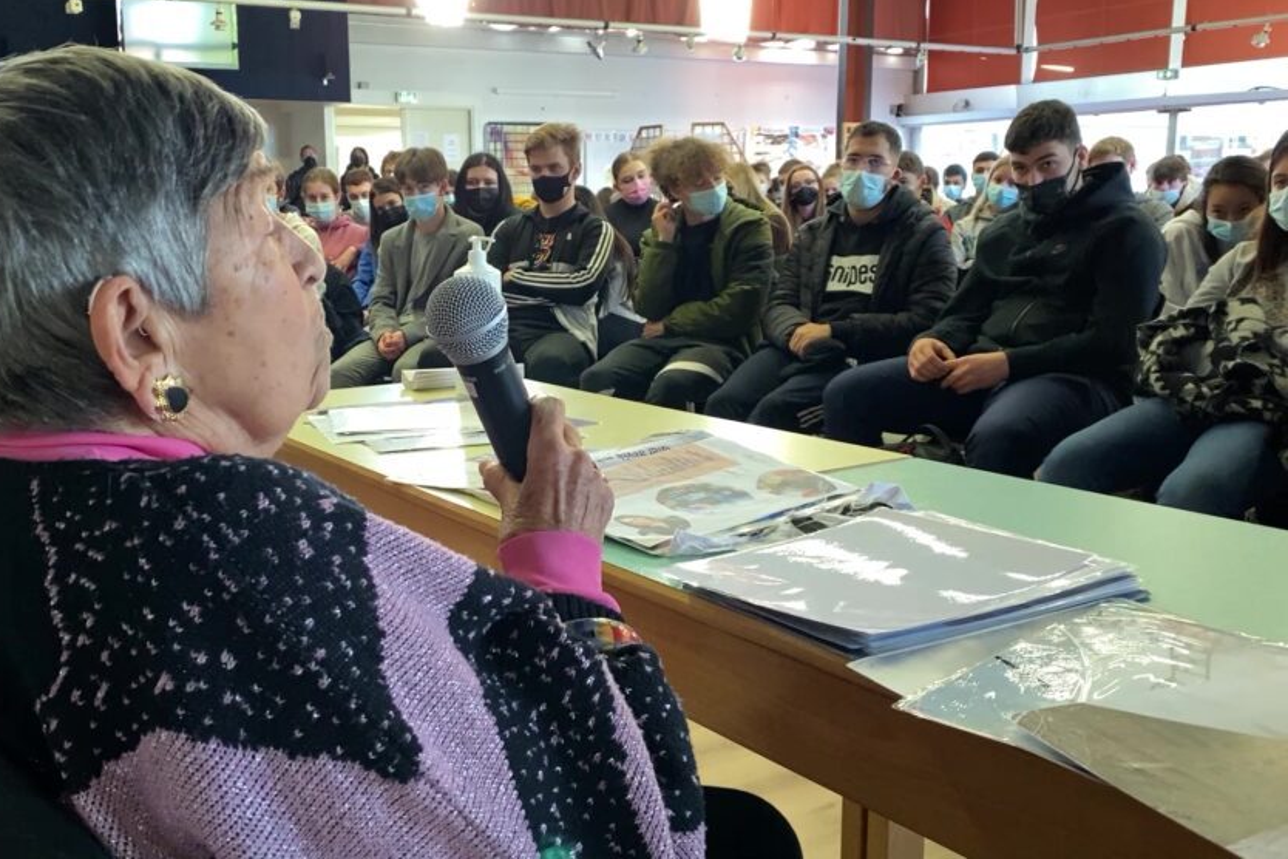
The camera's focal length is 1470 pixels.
Input: Which has more distance from the camera: the stack of booklets at (904, 581) or the patterned knit cardigan at (286, 675)?
Output: The stack of booklets
Input: I'd like the real length of the stack of booklets at (904, 581), please.
Output: 34.9 cm
Input: How far is the patterned knit cardigan at (286, 675) located from the stack of booklets at (904, 581)?
Output: 52.7 cm
